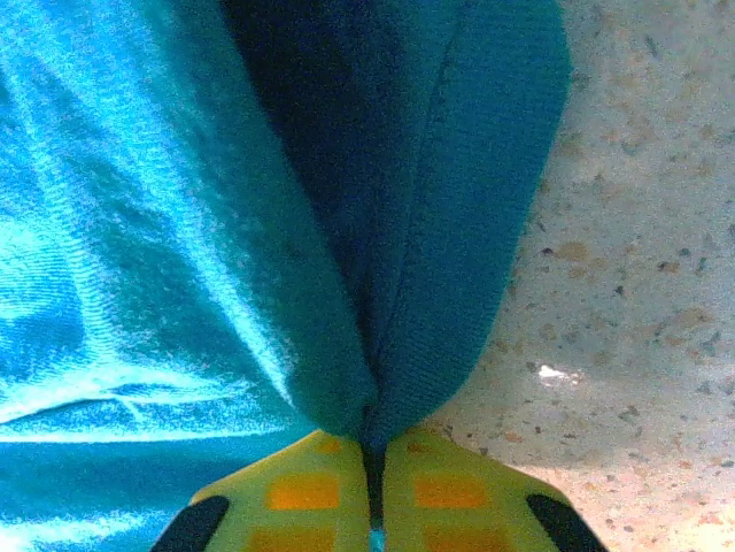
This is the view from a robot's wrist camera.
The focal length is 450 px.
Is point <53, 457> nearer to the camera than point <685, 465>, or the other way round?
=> point <685, 465>
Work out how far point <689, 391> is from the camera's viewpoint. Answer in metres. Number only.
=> 0.075
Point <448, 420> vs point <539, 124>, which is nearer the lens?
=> point <539, 124>
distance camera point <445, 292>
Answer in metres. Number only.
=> 0.073
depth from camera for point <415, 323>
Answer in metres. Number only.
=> 0.076
